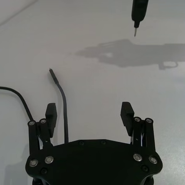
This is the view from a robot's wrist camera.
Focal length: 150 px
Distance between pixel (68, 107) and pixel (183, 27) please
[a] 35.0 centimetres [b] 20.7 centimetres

[a] 35.0 centimetres

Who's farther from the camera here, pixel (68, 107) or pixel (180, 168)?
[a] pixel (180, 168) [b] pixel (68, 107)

[b] pixel (68, 107)

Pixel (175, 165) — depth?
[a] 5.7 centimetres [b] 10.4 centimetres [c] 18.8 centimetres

[c] 18.8 centimetres

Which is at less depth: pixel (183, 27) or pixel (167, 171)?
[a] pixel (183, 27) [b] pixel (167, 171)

[b] pixel (167, 171)

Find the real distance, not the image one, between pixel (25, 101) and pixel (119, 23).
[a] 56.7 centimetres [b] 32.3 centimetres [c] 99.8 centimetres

[b] 32.3 centimetres

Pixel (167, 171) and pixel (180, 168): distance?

1.7 centimetres

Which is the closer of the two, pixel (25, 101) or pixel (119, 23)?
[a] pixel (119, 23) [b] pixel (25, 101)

[b] pixel (25, 101)

